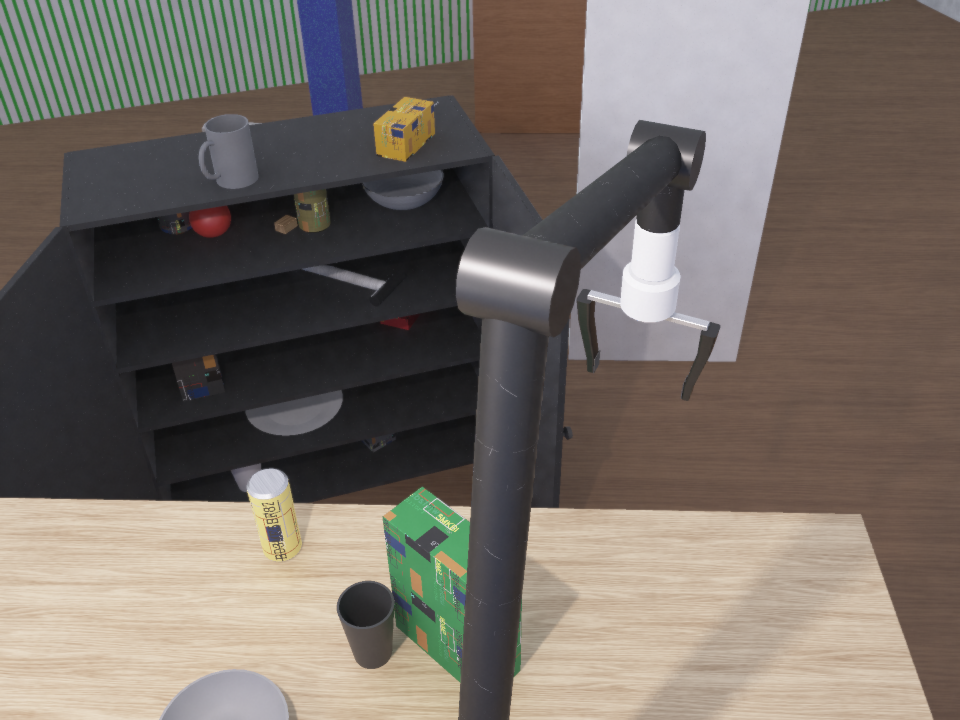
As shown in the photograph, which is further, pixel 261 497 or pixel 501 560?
pixel 261 497

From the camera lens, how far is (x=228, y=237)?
193.5 centimetres

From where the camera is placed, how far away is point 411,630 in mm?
1155

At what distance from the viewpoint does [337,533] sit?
130.5 cm

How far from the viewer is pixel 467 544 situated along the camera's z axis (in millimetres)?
1017

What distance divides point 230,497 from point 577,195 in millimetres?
1822

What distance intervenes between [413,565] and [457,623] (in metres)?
0.081

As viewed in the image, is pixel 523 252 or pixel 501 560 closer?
pixel 523 252

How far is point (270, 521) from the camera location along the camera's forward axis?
1.211 metres

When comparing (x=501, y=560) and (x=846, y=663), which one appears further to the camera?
(x=846, y=663)

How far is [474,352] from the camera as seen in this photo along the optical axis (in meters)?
2.161

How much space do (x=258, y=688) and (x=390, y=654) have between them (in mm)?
160

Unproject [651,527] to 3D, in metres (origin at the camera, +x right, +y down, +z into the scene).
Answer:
(0.239, 0.233, 1.303)

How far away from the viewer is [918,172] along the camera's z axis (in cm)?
347.0

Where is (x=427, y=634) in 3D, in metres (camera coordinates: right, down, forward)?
(-0.063, 0.330, 1.124)

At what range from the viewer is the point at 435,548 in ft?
3.325

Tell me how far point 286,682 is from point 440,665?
0.612 feet
